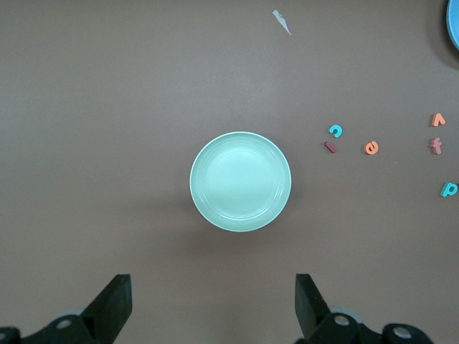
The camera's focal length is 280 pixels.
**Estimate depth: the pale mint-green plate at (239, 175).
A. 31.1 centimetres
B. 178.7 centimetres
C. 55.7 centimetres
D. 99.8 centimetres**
C

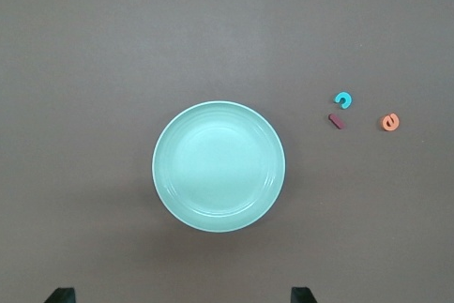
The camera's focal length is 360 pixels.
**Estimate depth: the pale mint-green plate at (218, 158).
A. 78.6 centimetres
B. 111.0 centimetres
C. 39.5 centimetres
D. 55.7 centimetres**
D

